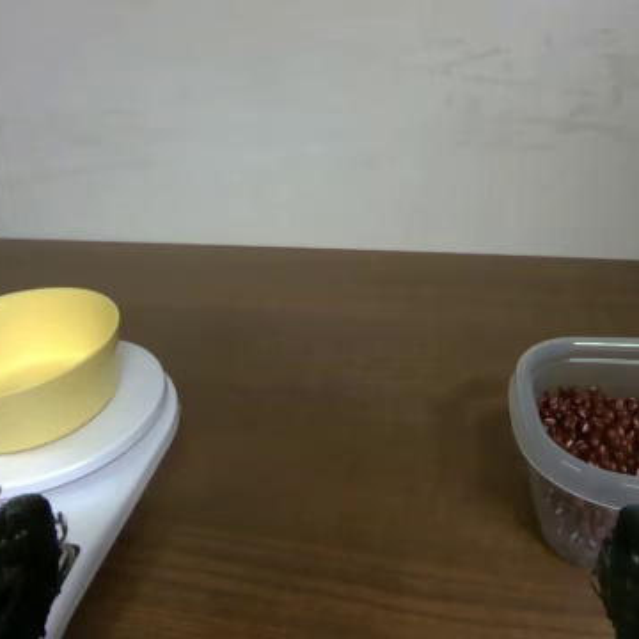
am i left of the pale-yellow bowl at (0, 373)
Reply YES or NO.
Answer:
NO
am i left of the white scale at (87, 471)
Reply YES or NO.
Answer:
NO
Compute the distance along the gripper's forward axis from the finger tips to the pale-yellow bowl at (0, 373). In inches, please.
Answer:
9.5 in
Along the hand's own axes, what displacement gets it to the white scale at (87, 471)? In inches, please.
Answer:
5.3 in to the left; 5.1 in down; 6.7 in forward
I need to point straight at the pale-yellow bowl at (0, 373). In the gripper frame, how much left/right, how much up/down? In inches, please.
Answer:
8.4 in to the left; 4.4 in down
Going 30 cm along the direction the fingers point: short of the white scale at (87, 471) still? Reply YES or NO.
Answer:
NO
